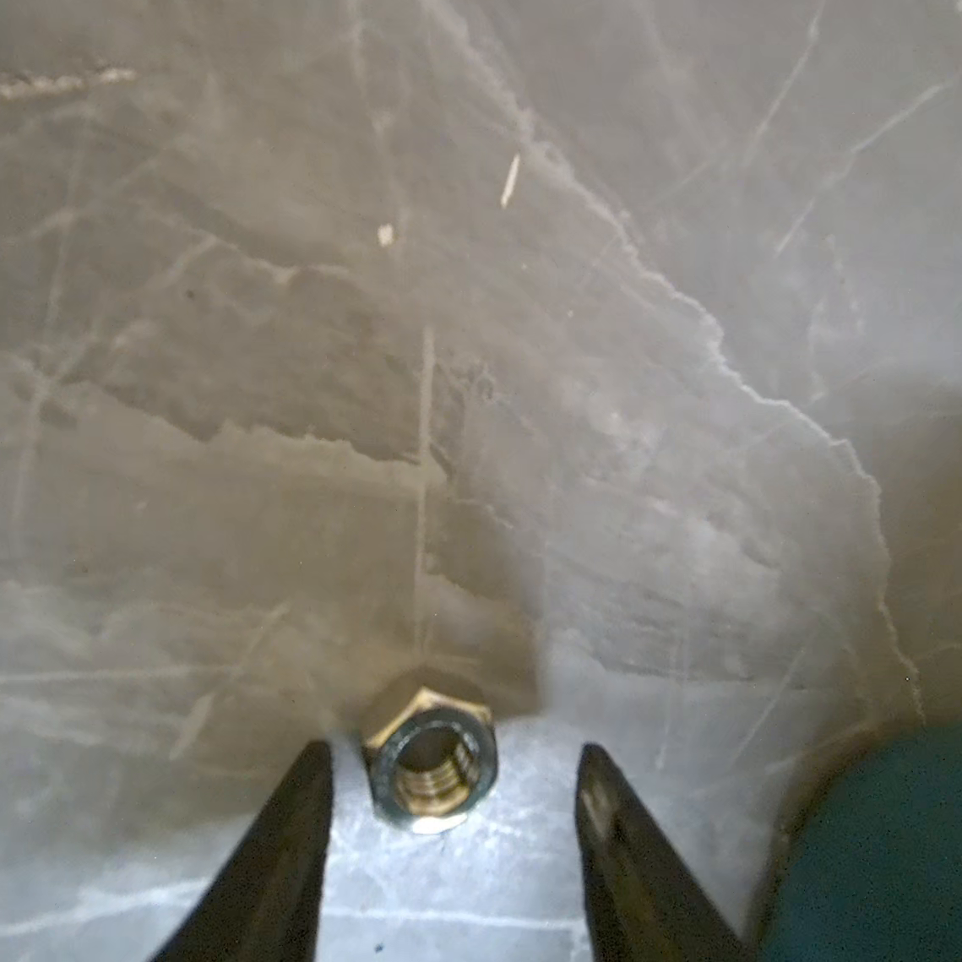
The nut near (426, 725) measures 2.3 cm across.
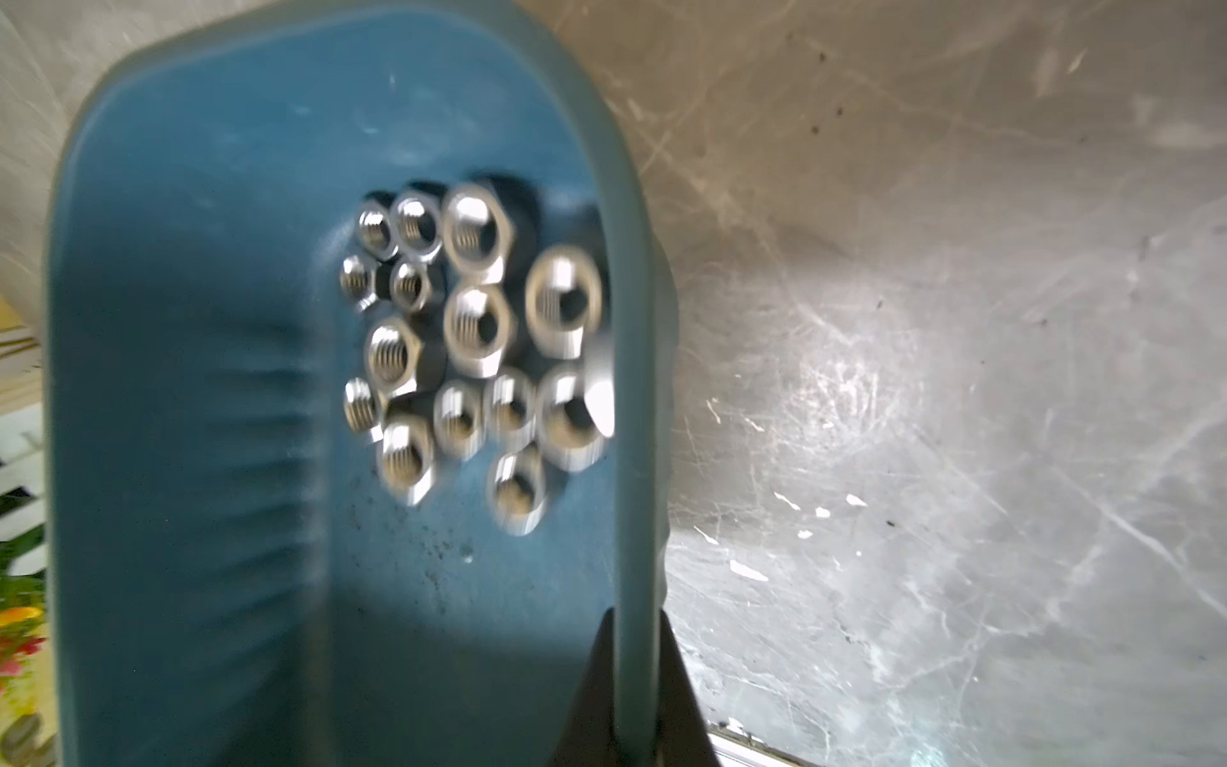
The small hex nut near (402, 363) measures 2.7 cm across.
